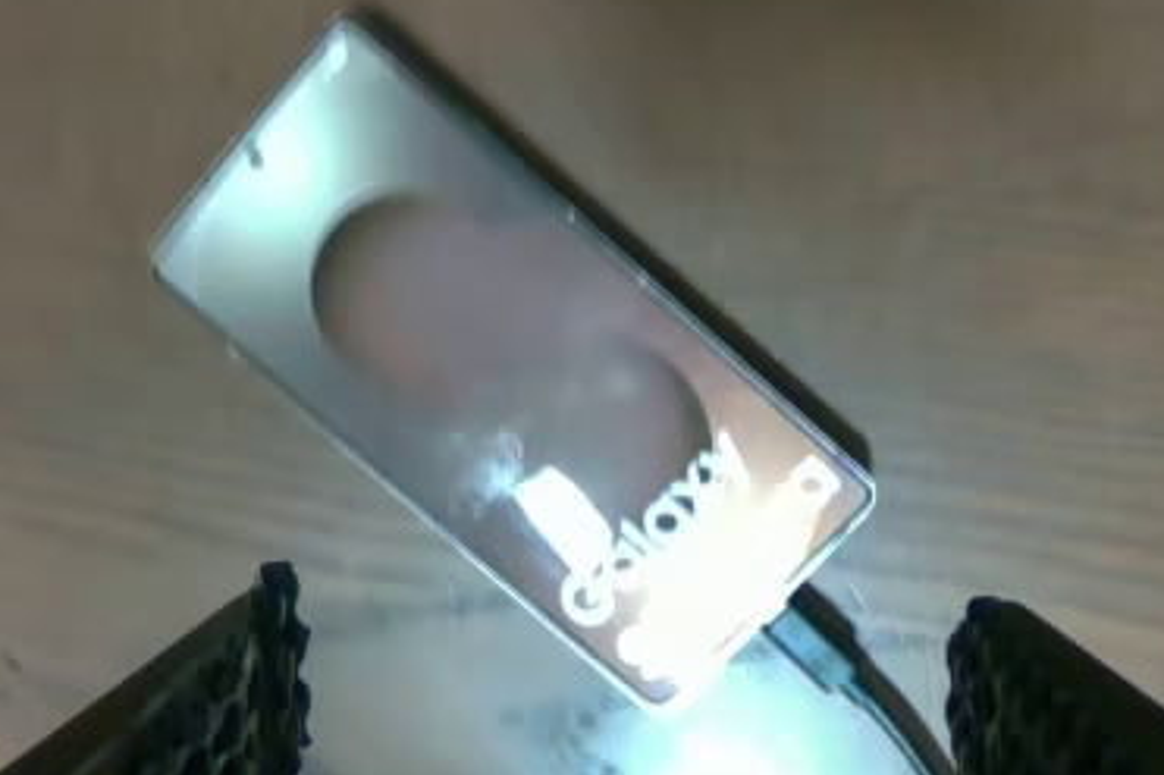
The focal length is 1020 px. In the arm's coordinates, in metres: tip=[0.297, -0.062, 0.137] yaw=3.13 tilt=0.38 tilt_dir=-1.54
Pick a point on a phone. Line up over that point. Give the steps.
Phone: pixel (582, 425)
Going straight down, the gripper lands at: (662, 399)
Offset right in the picture ≈ -0.018 m
Offset up in the picture ≈ -0.007 m
Picture right, in the arm's axes = (cos(yaw), sin(yaw)) = (cos(3.13), sin(3.13)) = (-1.000, 0.012)
Picture up, in the arm's axes = (-sin(yaw), cos(yaw)) = (-0.012, -1.000)
Move = offset right × picture right + offset up × picture up = -0.018 × (-1.000, 0.012) + (-0.007) × (-0.012, -1.000) = (0.018, 0.007) m
New position = tip + move = (0.297, -0.062) + (0.018, 0.007) = (0.315, -0.055) m
Length of the move = √(0.018² + 0.007²) = 0.019 m
Lined up to begin with (within 0.02 m)? 0.019 < 0.02, so yes
